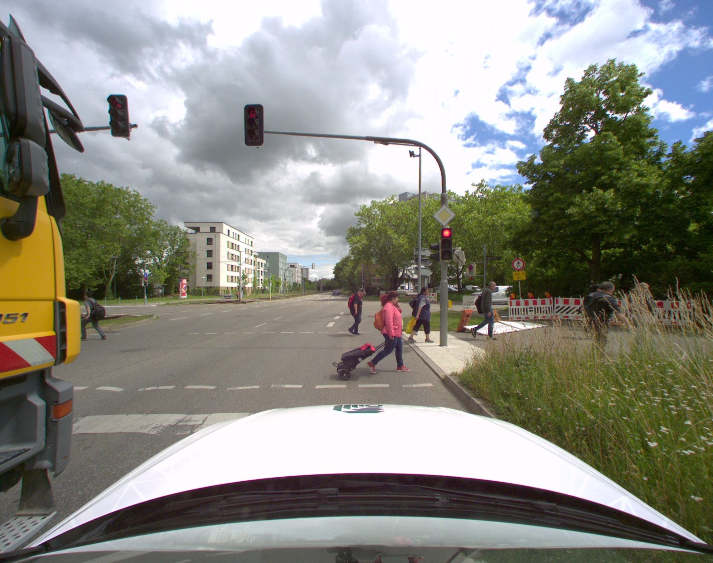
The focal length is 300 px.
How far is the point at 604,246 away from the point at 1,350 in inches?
798

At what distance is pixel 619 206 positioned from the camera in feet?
39.6

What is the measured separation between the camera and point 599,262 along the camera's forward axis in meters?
15.3

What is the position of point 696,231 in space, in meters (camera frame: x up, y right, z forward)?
(1.91, 13.27, 11.99)

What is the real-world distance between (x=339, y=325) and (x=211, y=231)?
2785 inches

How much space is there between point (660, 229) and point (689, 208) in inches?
85.8

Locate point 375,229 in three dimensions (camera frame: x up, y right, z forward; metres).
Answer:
(7.14, 2.67, 42.58)

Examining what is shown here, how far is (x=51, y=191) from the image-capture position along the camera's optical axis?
1.44 m

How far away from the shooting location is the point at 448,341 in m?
8.44

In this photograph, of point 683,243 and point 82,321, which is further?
point 683,243

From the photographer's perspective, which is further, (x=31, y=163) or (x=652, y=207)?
(x=652, y=207)

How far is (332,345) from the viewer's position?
8482 millimetres

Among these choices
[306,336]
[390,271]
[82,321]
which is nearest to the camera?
[82,321]

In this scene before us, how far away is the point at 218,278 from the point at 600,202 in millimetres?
72736

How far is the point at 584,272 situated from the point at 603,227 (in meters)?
6.53

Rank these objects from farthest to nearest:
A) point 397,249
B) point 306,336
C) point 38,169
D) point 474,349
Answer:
point 397,249, point 306,336, point 474,349, point 38,169

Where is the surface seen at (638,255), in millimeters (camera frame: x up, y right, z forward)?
(1250, 13810, 15024)

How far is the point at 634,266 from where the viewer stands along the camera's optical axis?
1574 cm

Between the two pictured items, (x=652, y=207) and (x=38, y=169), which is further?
(x=652, y=207)

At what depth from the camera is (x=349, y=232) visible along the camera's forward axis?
145 feet

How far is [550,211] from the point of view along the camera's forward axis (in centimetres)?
1470

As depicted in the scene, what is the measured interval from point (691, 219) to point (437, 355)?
13.2m

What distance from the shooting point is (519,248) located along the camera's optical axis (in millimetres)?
16136
